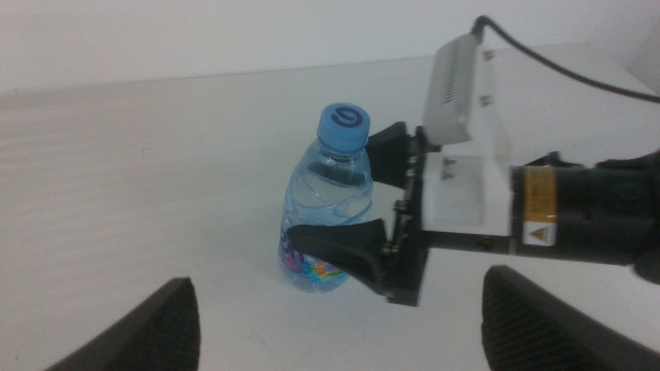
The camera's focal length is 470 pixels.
[INFO] distance, fingertips to the bottle near (331, 183): 0.181 m.
